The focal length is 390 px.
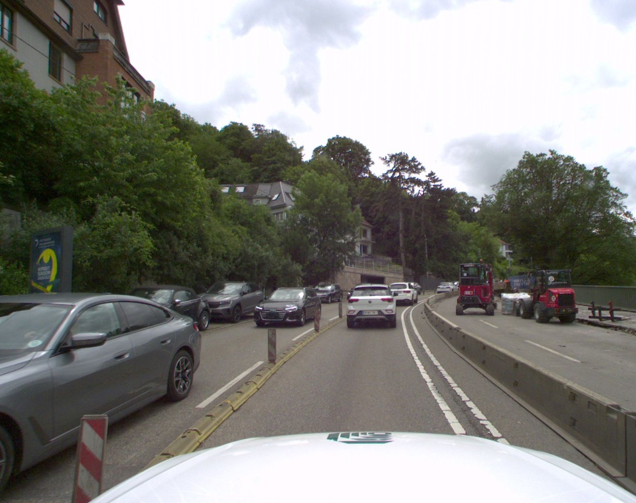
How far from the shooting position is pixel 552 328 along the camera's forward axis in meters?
12.1

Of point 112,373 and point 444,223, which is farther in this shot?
point 444,223

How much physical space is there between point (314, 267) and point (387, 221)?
37.6m

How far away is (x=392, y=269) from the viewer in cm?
5463

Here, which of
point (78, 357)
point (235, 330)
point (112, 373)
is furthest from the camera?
point (235, 330)

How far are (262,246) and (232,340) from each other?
58.1ft

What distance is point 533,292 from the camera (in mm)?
15671

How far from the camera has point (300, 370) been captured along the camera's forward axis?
23.5ft

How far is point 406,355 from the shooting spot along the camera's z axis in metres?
8.15

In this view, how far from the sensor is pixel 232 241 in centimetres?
2319

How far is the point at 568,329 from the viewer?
11.9 meters

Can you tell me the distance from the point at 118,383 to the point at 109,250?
30.3 ft

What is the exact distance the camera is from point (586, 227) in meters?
36.2

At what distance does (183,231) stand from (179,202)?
7.49 feet

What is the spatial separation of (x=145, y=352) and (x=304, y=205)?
35452 mm

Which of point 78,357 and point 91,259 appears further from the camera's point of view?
point 91,259

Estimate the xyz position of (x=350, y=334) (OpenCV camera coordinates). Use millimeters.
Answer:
(1042, 2551, 12027)

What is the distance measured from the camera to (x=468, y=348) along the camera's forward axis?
757 centimetres

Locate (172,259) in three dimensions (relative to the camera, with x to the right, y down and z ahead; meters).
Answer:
(-6.14, 0.36, 17.56)

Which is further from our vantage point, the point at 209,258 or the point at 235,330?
the point at 209,258

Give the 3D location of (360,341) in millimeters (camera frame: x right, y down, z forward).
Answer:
(1187, 2410, 10515)

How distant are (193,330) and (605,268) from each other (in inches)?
1474

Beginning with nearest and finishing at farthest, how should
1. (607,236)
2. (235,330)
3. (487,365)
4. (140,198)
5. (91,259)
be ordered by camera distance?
(487,365) < (91,259) < (235,330) < (140,198) < (607,236)
